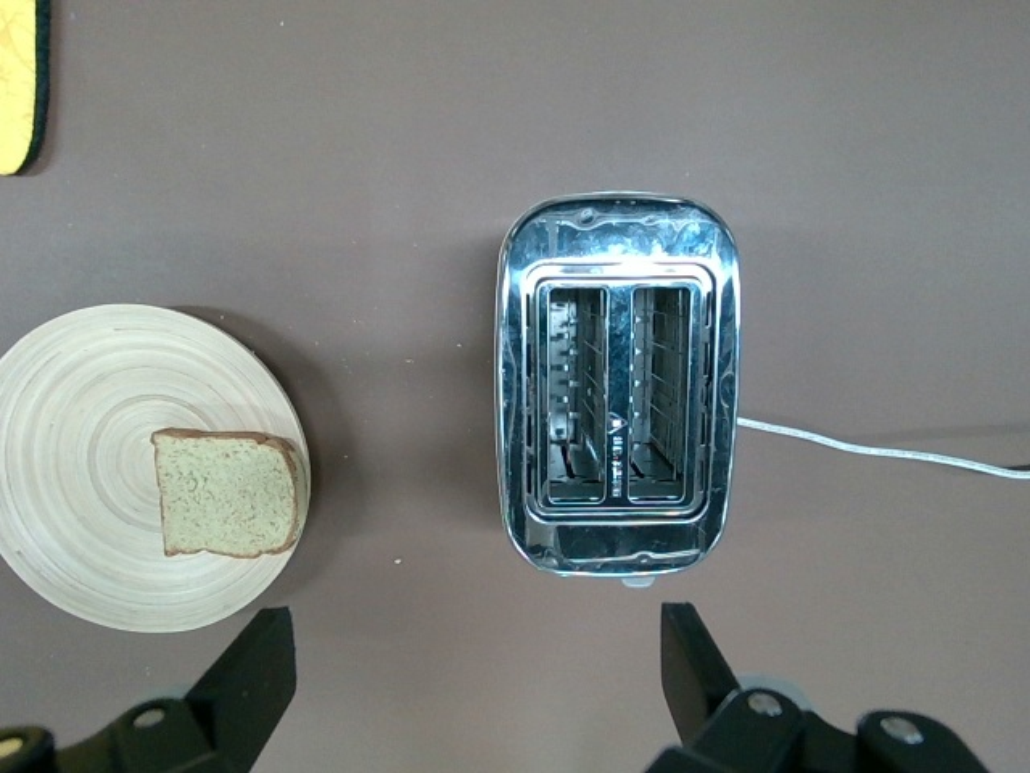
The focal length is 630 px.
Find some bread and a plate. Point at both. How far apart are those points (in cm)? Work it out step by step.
Bread: pixel (234, 487), depth ≈ 54.4 cm
Plate: pixel (102, 377), depth ≈ 55.7 cm
Gap across the image ≈ 15.9 cm
Depth gap = 55.7 - 54.4 = 1.3 cm
Total distance = √(gap across the image² + depth gap²) = √(15.9² + 1.3²) = 16.0 cm
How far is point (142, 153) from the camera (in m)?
0.545
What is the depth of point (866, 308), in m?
0.567
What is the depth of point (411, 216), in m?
0.554
